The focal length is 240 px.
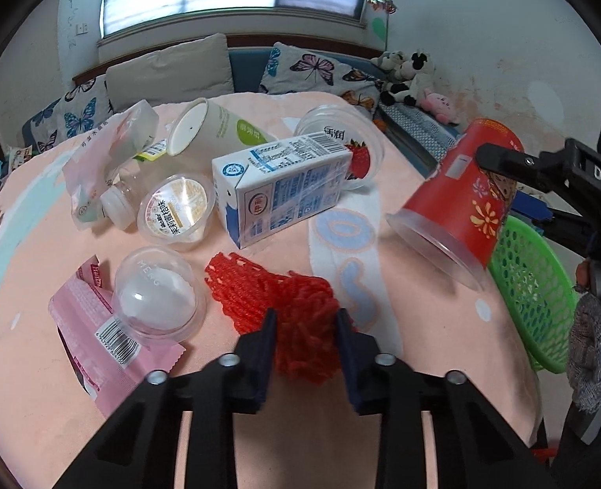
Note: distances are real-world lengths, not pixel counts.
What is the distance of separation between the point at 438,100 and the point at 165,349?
130.8cm

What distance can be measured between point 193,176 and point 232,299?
10.6cm

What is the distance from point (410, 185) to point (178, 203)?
0.27 metres

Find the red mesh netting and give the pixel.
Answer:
(273, 293)

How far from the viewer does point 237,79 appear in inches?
36.36

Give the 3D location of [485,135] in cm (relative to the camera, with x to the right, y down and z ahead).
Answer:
(12.7, -7.7, 11.8)

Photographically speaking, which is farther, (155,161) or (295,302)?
(155,161)

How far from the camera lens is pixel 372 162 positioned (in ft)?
0.69

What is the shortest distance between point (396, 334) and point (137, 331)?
7.02 inches

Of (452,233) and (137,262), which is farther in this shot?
(137,262)

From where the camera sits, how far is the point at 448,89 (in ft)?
2.92

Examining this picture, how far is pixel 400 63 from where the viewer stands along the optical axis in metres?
0.96

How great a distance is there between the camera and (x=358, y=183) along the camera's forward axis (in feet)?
0.76

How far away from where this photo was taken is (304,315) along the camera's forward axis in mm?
114

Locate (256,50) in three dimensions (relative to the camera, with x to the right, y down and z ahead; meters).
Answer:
(-0.213, -0.930, 0.867)

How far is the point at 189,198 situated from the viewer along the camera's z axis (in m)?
0.18

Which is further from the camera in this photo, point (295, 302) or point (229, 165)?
point (229, 165)

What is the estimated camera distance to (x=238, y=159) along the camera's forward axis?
6.29 inches

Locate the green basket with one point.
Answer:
[532,286]
